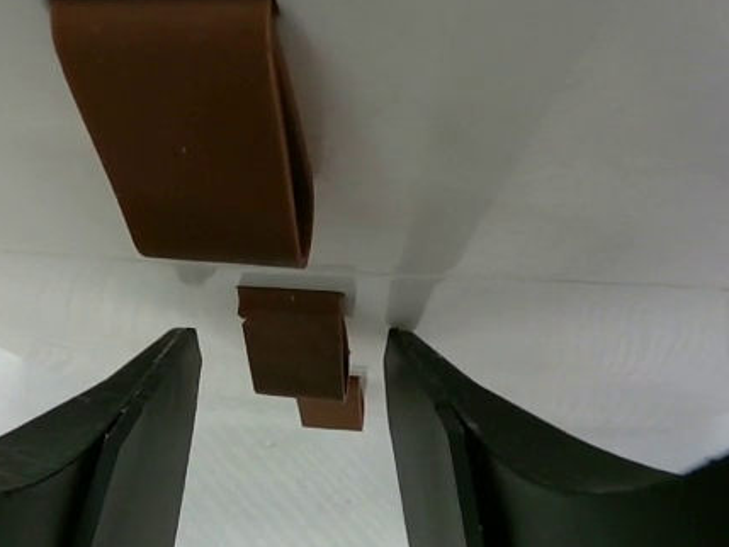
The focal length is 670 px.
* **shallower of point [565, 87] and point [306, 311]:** point [565, 87]
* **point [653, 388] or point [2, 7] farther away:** point [653, 388]
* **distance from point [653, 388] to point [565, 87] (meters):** 0.13
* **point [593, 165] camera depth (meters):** 0.08
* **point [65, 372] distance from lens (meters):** 0.25
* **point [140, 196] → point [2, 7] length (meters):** 0.02
